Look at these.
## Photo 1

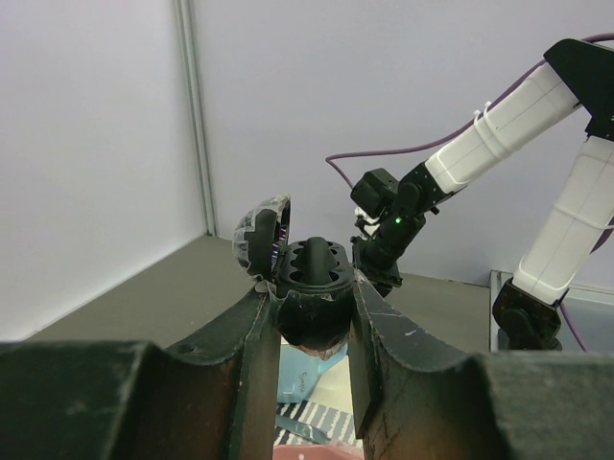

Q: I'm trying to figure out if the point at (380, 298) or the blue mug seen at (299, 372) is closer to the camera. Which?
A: The point at (380, 298).
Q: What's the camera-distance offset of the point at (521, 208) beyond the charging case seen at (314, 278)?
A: Approx. 62.5 cm.
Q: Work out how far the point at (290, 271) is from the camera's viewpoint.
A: Approx. 12.2 cm.
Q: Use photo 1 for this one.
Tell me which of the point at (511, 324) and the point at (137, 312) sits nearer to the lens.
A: The point at (511, 324).
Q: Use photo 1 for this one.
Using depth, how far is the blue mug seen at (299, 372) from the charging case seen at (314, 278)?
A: Approx. 38.6 cm.
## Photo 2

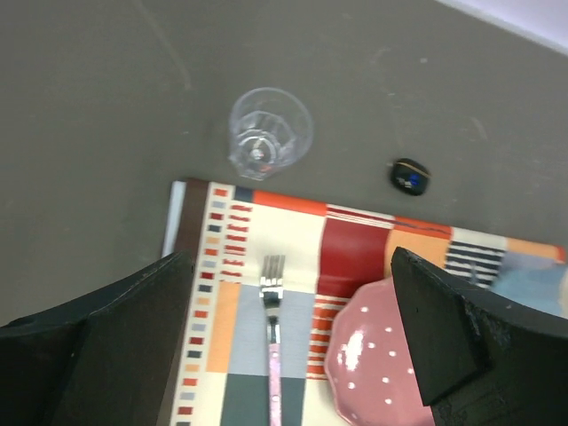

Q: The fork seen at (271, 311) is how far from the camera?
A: Approx. 39.9 cm.
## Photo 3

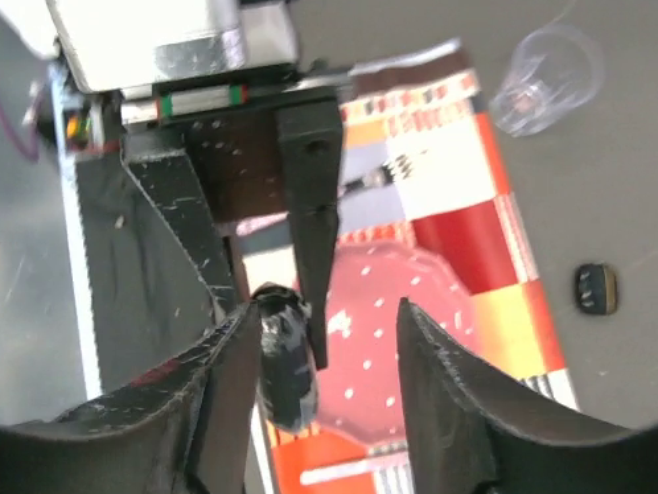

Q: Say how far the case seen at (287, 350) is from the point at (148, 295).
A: Approx. 34.1 cm.
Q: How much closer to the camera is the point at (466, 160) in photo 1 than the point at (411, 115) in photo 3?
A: 9.5 cm.
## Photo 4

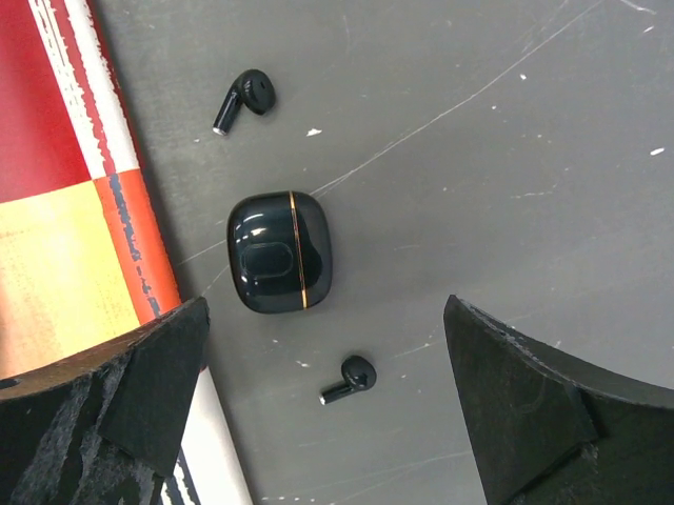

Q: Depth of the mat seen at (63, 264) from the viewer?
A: Approx. 17.6 cm.
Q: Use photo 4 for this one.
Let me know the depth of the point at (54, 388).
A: Approx. 7.1 cm.
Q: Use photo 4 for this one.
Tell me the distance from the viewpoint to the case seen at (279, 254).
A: Approx. 17.5 cm.
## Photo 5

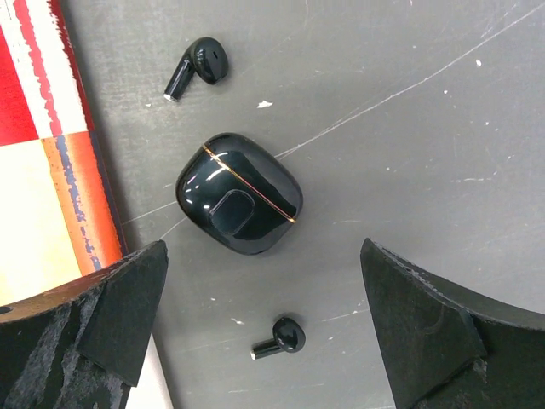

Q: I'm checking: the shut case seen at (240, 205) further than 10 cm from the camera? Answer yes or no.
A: Yes.
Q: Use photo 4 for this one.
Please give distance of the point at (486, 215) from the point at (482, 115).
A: Approx. 4.9 cm.
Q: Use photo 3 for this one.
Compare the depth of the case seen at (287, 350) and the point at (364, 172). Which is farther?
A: The point at (364, 172).
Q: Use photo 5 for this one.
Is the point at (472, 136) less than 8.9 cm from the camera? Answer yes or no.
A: No.
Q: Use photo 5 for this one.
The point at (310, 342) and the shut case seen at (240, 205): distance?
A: Approx. 9.7 cm.
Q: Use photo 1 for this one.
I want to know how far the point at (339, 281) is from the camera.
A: Approx. 11.5 cm.
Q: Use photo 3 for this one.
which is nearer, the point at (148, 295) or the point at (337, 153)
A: The point at (337, 153).
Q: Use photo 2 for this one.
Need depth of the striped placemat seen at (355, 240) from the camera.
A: Approx. 43.9 cm.
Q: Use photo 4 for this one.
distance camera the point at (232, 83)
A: Approx. 17.9 cm.
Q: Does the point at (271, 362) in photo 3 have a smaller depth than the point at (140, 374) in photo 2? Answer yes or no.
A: No.
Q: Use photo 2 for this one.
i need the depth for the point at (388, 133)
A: Approx. 49.1 cm.
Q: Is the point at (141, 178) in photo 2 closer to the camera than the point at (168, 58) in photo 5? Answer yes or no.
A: No.
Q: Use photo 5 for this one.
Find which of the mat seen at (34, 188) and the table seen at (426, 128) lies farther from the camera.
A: The table.
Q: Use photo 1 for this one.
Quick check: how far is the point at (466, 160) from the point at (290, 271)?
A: Approx. 41.1 cm.
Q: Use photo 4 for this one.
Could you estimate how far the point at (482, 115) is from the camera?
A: Approx. 20.0 cm.
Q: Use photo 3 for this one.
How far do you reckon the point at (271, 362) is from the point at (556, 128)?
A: Approx. 48.4 cm.
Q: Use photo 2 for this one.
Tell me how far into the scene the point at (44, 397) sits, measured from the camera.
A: Approx. 6.5 cm.
